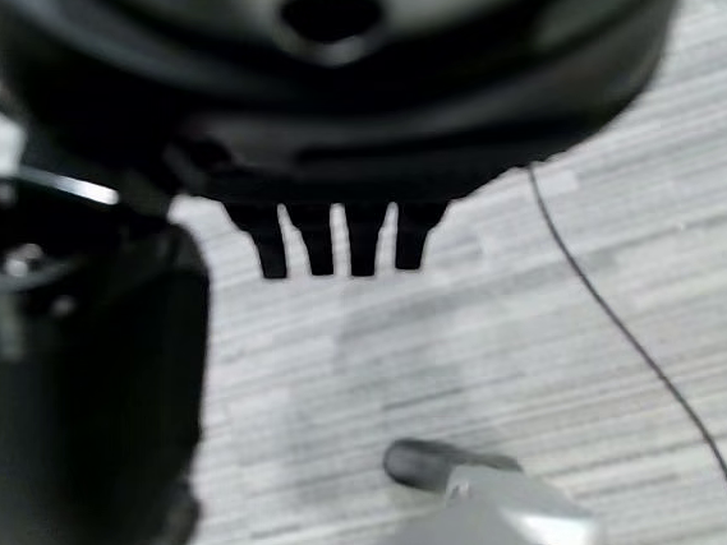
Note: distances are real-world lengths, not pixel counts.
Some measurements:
pixel (13, 484) to pixel (409, 301) straight line ... 0.567 metres
camera proximity pixel (501, 245) vs pixel (346, 65) ... pixel (346, 65)
farther target (pixel (13, 484), pixel (225, 409)) ... pixel (225, 409)
pixel (588, 165) distance to camera ... 0.623 metres
pixel (339, 419) depth from viewpoint ... 0.604 metres
depth reading for pixel (409, 301) ... 0.616 metres
measured distance pixel (346, 65) to pixel (339, 419) ... 0.617 metres
